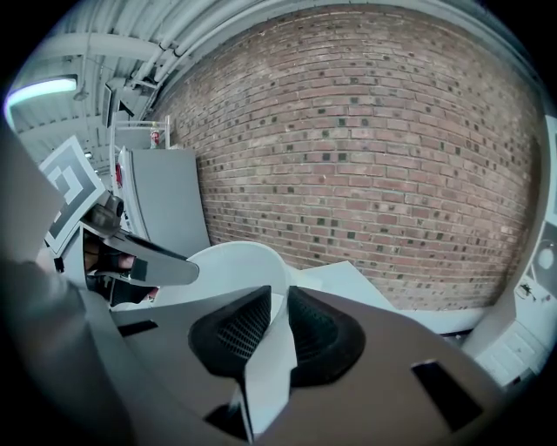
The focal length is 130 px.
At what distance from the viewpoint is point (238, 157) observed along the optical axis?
82.5 cm

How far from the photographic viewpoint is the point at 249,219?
95.6 cm

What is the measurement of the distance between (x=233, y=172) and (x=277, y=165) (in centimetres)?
34.9

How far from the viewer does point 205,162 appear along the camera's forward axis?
3.186 ft

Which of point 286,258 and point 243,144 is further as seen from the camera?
point 286,258

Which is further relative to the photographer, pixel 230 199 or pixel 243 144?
pixel 230 199

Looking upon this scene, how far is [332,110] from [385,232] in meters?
0.696

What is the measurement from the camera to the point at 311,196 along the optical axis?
0.715 m

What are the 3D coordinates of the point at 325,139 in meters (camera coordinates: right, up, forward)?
(0.231, 0.417, 0.587)

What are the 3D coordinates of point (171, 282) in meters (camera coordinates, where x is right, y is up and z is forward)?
(-0.102, -0.057, 0.096)

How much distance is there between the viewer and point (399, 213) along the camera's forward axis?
536mm

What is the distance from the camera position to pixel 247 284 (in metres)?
0.171

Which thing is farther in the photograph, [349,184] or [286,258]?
[286,258]

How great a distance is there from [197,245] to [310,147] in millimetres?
1165

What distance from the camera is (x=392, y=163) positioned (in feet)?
1.589

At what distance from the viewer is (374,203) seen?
0.582 meters

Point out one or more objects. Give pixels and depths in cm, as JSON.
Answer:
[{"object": "shade wall", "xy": [234, 266], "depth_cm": 17.0}]

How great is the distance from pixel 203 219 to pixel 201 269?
110.5 cm
